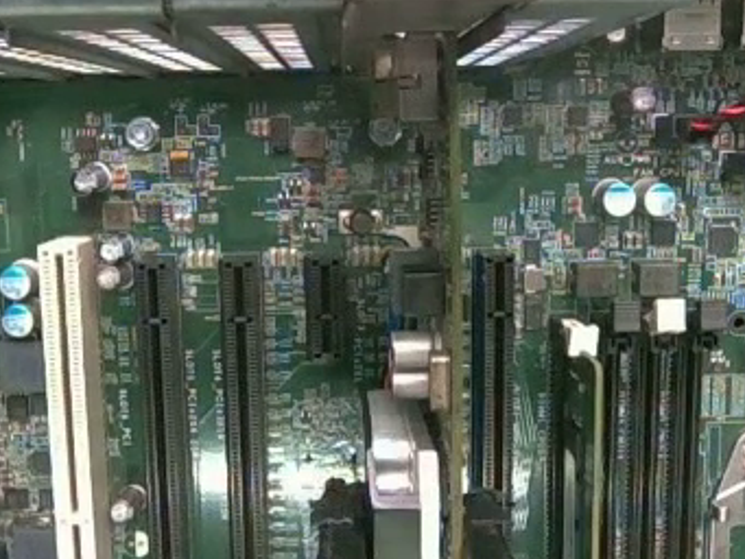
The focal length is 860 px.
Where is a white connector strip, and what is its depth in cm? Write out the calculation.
Pixel: (68, 256)
Opposite edges: (49, 417), (104, 414)
Apparent size = √((104 - 49)² + (417 - 414)²) = 55 px
Physical size ≈ 1.3 cm
Depth = focal length · physical size / apparent size = 860 · 1.3 / 55 = 20.3 cm
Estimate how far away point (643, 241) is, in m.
0.212
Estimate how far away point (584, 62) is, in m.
0.207
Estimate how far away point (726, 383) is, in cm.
21.7
